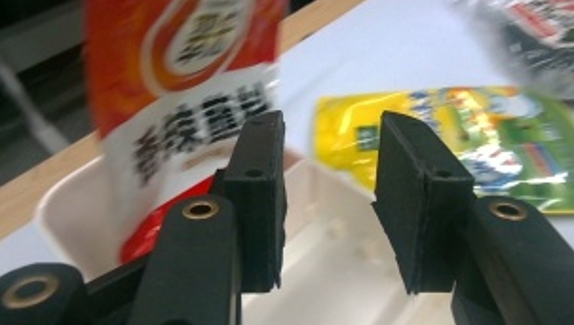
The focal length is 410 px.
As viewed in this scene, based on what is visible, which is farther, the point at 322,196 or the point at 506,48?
the point at 506,48

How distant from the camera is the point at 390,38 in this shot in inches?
18.59

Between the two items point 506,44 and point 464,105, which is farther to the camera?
point 506,44

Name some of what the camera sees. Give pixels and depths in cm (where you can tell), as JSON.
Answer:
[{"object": "red pouch", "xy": [179, 59]}, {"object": "container", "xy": [331, 316], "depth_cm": 23.9}]

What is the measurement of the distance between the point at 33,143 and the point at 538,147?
168.3cm

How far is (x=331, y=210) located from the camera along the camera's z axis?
27.0 centimetres

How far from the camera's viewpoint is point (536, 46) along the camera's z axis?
379 mm

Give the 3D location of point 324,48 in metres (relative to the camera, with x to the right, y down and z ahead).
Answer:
(0.043, -0.132, 0.478)

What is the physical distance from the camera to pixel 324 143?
33.4 cm

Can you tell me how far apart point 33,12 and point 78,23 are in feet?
0.468

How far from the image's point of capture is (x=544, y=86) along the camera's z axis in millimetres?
344

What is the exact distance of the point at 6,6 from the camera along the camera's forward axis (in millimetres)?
1399

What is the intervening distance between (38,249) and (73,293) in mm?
300

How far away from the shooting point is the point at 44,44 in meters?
1.494

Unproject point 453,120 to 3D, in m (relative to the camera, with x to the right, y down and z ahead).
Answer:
(0.132, -0.033, 0.322)

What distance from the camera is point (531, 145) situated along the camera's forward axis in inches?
11.38

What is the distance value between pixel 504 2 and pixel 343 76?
21.0cm

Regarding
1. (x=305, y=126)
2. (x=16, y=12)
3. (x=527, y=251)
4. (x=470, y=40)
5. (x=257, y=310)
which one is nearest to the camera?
(x=527, y=251)
